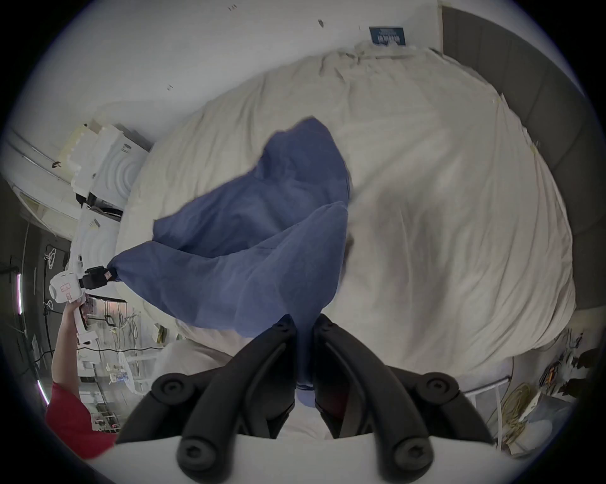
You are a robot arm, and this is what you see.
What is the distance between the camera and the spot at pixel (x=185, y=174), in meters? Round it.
0.51

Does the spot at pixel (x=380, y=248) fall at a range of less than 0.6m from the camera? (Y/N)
Y.

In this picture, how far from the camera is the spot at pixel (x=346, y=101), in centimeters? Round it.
36

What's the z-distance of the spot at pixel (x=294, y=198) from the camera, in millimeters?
316

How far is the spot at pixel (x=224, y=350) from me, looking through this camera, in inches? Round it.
12

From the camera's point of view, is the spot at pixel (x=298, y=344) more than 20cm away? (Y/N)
N.

